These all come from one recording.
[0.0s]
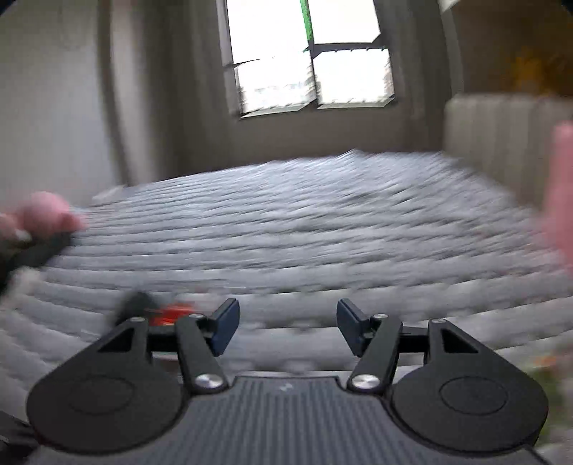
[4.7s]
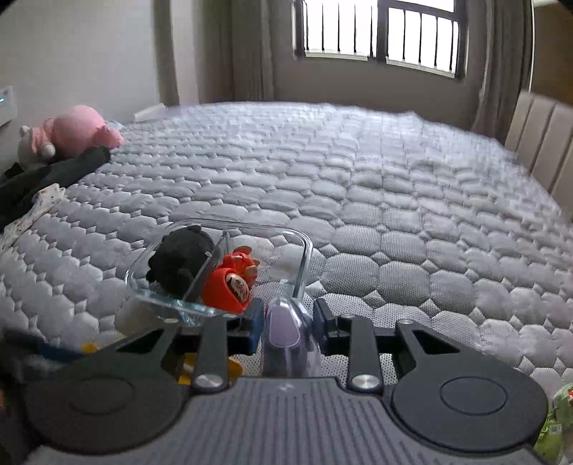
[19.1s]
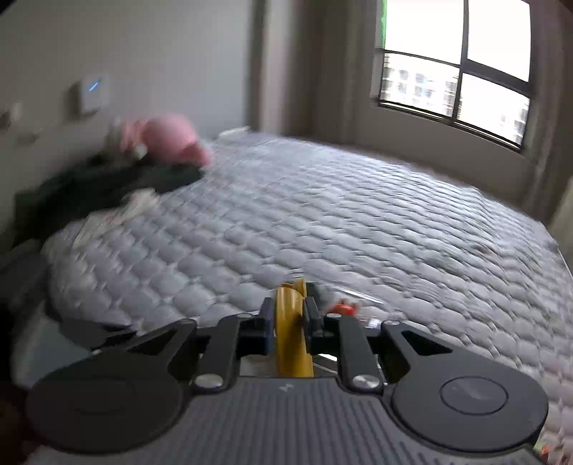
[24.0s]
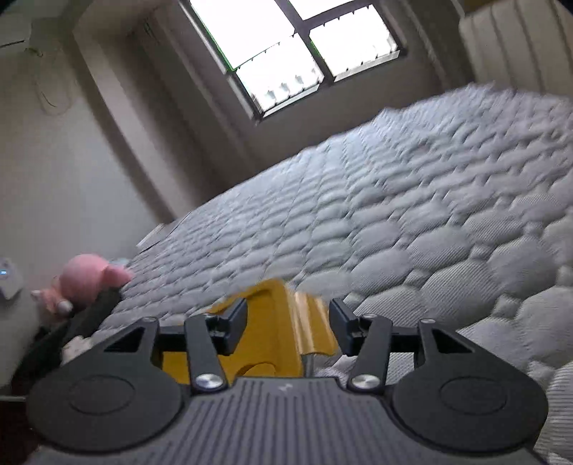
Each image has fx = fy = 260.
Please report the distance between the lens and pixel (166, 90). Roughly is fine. Roughly 1.9 m from the viewpoint.
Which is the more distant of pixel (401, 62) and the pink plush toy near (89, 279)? Pixel (401, 62) lies farther out.
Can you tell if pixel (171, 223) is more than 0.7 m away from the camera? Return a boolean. True
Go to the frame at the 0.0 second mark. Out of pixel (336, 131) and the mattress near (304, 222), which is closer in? Closer: the mattress near (304, 222)
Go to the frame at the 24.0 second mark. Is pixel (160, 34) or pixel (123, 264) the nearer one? Pixel (123, 264) is closest.
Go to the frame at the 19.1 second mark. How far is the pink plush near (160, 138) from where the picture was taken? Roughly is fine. 0.9 m from the camera.
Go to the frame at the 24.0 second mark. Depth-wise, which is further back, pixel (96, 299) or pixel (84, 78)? Pixel (84, 78) is further away.
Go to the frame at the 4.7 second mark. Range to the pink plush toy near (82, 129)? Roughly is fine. Approximately 0.7 m.
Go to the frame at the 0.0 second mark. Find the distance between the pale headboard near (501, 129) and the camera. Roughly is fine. It's roughly 0.6 m from the lens.
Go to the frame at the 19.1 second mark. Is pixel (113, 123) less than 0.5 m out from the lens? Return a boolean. False
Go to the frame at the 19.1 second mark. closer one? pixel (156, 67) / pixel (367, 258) Pretty sure it's pixel (367, 258).
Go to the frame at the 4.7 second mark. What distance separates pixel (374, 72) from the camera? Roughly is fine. 1.6 m.
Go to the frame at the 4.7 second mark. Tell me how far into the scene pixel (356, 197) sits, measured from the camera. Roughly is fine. Its depth is about 0.5 m.
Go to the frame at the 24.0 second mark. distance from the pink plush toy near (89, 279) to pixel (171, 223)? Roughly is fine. That's roughly 0.8 m.
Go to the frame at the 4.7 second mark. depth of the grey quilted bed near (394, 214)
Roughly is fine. Maybe 0.4 m.
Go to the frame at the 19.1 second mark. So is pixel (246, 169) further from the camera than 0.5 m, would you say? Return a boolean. True
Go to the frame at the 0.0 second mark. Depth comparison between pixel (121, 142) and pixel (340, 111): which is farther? Pixel (340, 111) sits farther back.
